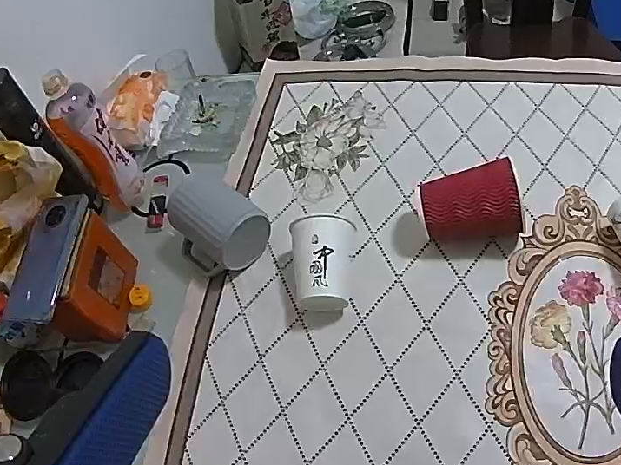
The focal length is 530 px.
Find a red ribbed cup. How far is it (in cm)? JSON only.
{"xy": [469, 199], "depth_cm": 54.5}
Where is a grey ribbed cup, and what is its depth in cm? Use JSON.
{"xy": [221, 228], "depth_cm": 54.8}
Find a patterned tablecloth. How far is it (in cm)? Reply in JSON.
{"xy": [385, 415], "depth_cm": 48.1}
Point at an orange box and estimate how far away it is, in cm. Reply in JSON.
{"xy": [94, 289], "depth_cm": 51.4}
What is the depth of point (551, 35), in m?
1.342
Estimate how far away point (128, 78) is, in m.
0.753
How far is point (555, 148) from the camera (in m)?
0.661
